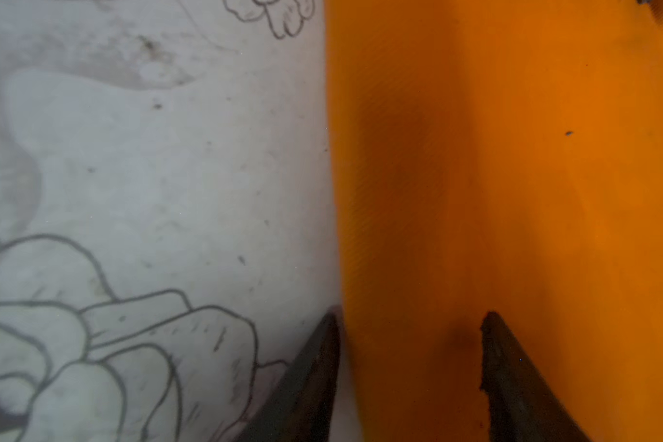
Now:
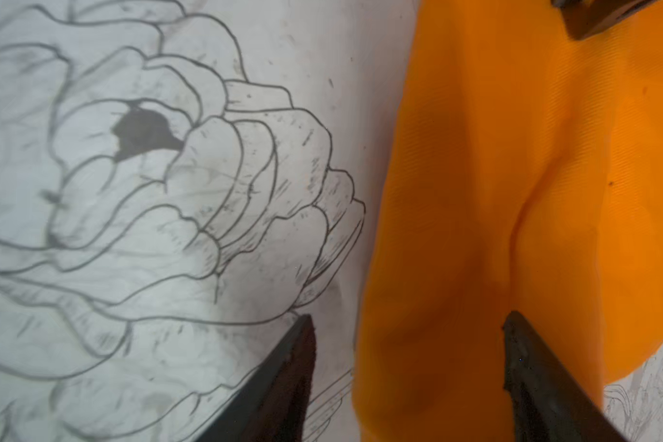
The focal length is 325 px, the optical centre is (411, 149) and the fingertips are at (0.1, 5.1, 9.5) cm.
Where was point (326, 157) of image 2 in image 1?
[251, 353]
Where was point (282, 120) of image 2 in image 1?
[178, 331]
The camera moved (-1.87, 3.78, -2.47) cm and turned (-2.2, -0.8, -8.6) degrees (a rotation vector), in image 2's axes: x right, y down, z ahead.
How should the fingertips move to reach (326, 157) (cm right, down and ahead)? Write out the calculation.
Same point in image 1: (251, 353)
Lens distortion: small
Without the rotation = (251, 353) rotated by (2.2, 0.8, 8.6) degrees = (233, 310)
Disparity in y = 310 - 157 = 153 px
Pixels from centre = 310 - 149 = 161 px
Depth = (focal length · move down - pixels from centre · move ahead) / disparity = (325 · 3.78 - 161 · (-2.47)) / 153 = (1228.5 - (-397.67)) / 153 = 1626.17 / 153 = 10.6 cm
Right of the camera = (x - centre x) · depth / focal length = (326 - 411) · 10.6 / 325 = -2.8 cm
Down from the camera = (y - centre y) · depth / focal length = (157 - 149) · 10.6 / 325 = 0.3 cm
Offset = (right, down, depth) - fingertips = (-2.8, 0.3, 10.6) - (0.1, 5.1, 9.5) = (-2.9, -4.8, 1.1) cm
Between the fingers? no
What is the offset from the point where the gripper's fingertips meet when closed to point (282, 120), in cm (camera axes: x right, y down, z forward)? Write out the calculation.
Same point in image 1: (178, 331)
Lens distortion: small
Without the rotation = (178, 331) rotated by (2.2, 0.8, 8.6) degrees = (166, 278)
Disparity in y = 278 - 120 = 158 px
Pixels from centre = 278 - 149 = 129 px
Depth = (focal length · move down - pixels from centre · move ahead) / disparity = (325 · 3.78 - 129 · (-2.47)) / 158 = (1228.5 - (-318.63)) / 158 = 1547.13 / 158 = 9.8 cm
Right of the camera = (x - centre x) · depth / focal length = (282 - 411) · 9.8 / 325 = -3.9 cm
Down from the camera = (y - centre y) · depth / focal length = (120 - 149) · 9.8 / 325 = -0.9 cm
Offset = (right, down, depth) - fingertips = (-3.9, -0.9, 9.8) - (0.1, 5.1, 9.5) = (-4.0, -6.0, 0.3) cm
Between the fingers? no
